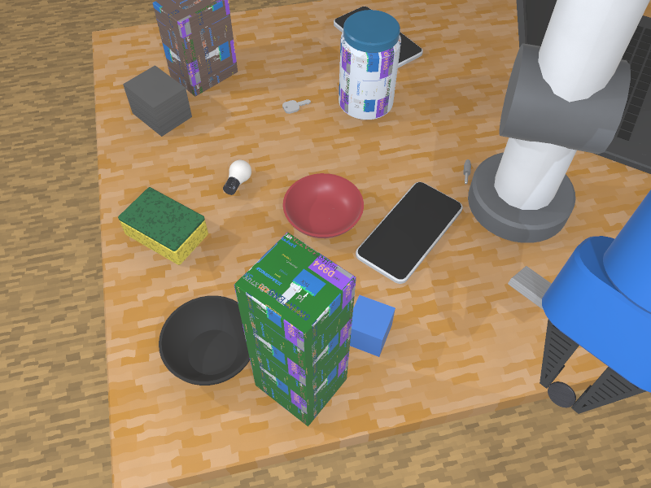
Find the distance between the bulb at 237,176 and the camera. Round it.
The distance from the camera to the bulb at 237,176 is 0.80 m.
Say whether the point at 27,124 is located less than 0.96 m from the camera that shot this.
No
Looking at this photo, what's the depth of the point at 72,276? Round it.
The point at 72,276 has a depth from the camera of 1.52 m.
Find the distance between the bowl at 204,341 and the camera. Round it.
From the look of it, the bowl at 204,341 is 0.68 m from the camera.
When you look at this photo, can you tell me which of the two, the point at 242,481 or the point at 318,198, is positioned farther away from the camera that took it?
Of the two, the point at 242,481 and the point at 318,198, the farther is the point at 242,481.
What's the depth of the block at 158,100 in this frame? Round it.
The scene depth at the block at 158,100 is 0.83 m.
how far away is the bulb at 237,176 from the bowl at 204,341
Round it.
The bowl at 204,341 and the bulb at 237,176 sit about 0.22 m from each other.
